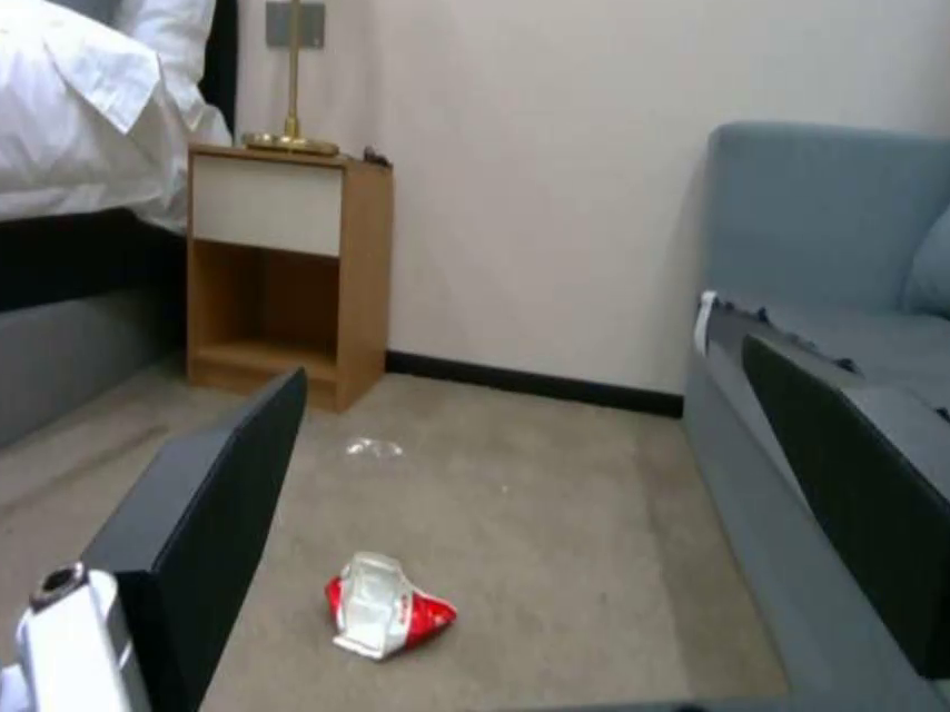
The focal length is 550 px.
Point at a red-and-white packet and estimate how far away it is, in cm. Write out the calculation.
Pixel: (384, 615)
Opposite edges: (335, 577), (417, 643)
Span in pixels = sqrt((417 - 335)^2 + (643 - 577)^2) = 105 px
Actual span ≈ 11.9 cm
Distance = focal length * actual span / span in pixels = 550 * 11.9 / 105 = 62.3 cm
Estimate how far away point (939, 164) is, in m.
1.117
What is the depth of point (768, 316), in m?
0.765
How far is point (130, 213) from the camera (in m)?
1.202
